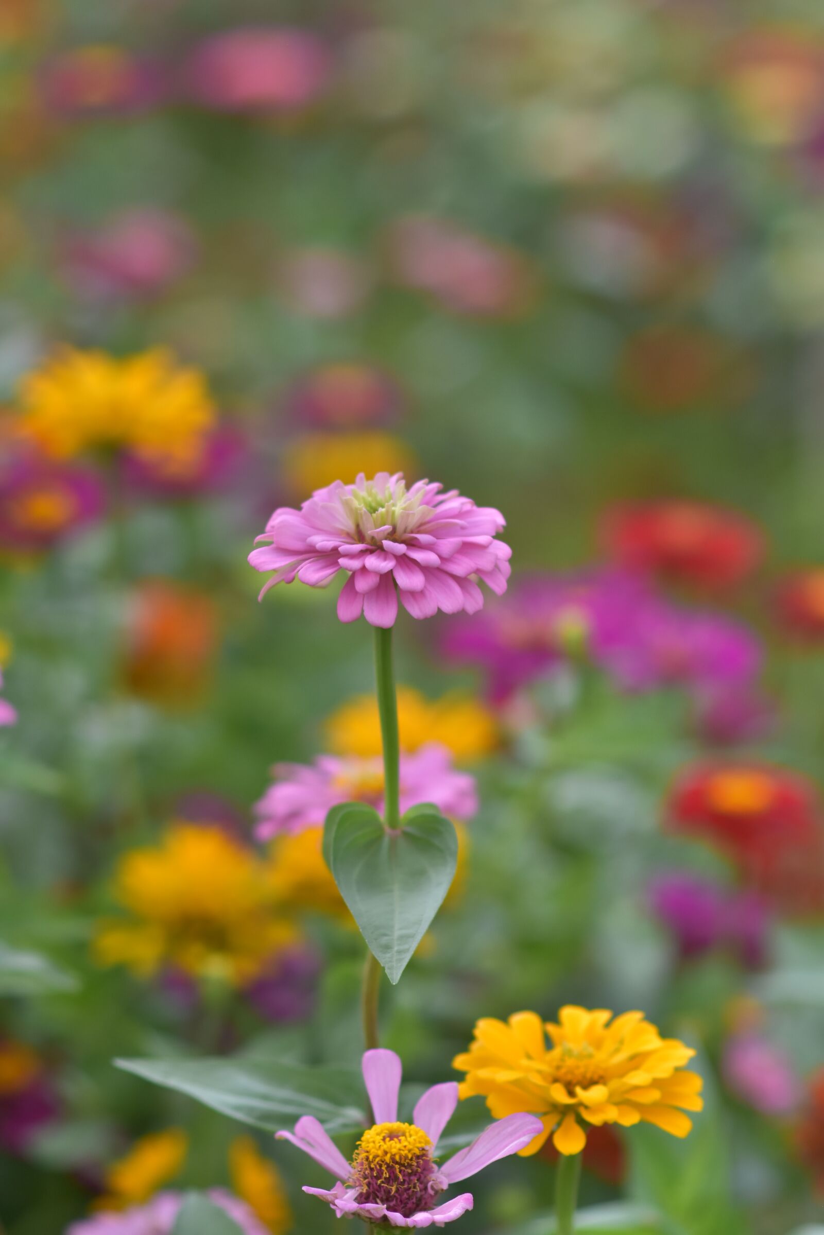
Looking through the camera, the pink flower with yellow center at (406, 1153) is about 0.445 m away.
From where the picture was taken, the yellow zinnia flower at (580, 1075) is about 0.464 m away.
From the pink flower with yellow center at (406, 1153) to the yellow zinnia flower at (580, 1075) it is 0.049 m.
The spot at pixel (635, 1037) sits 0.472 m from the camera.
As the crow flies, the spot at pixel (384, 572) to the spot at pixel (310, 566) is 0.019 m.
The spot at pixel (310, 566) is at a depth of 0.453 m.
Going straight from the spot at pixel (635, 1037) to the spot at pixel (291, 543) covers 0.151 m.
